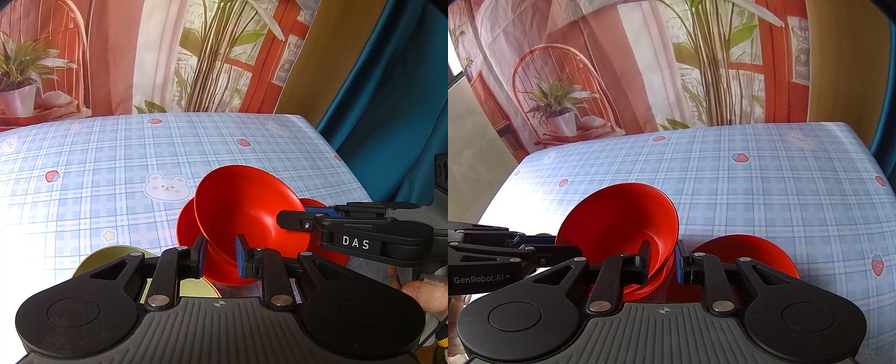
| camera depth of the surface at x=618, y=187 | 19.6 centimeters |
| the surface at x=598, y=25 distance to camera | 35.9 centimeters |
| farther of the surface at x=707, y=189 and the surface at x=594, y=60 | the surface at x=594, y=60 |
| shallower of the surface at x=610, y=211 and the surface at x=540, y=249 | the surface at x=540, y=249 |
